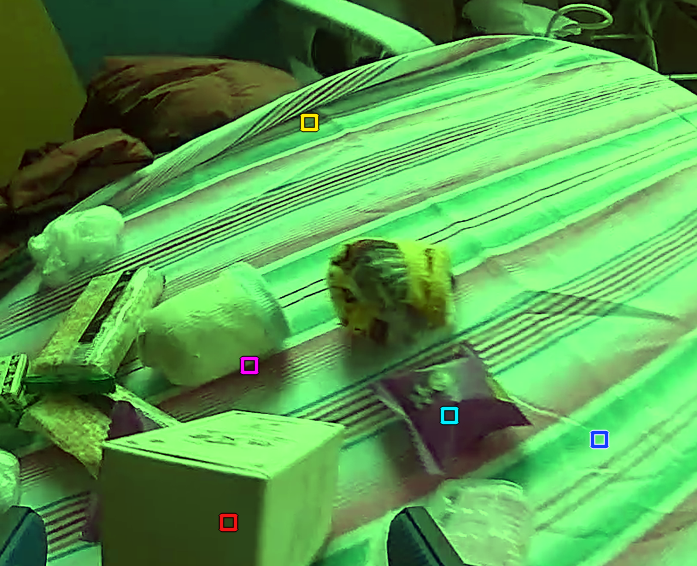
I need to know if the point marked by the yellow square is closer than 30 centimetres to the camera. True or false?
false
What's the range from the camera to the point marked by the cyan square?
22 centimetres
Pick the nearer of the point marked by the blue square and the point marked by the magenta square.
the point marked by the blue square
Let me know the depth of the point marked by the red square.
12 centimetres
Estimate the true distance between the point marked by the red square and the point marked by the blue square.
19 centimetres
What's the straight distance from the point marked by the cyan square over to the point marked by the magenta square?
12 centimetres
